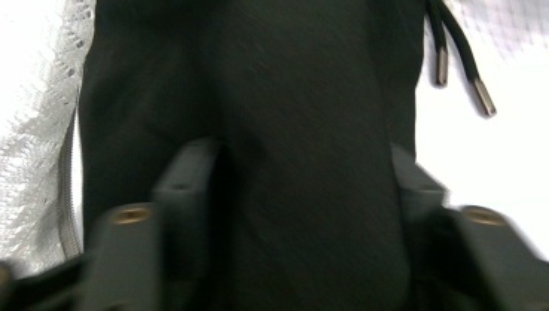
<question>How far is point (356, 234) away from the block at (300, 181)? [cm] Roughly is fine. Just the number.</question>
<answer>No block in this image.</answer>
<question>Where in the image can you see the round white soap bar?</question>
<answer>Not in view.</answer>
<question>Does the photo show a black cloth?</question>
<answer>Yes.</answer>
